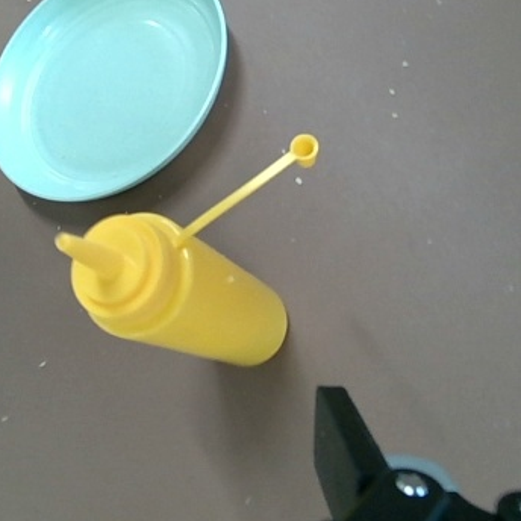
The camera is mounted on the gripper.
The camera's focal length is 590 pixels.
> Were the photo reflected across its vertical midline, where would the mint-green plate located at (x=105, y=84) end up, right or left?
Right.
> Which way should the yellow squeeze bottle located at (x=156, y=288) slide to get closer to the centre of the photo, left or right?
Right.
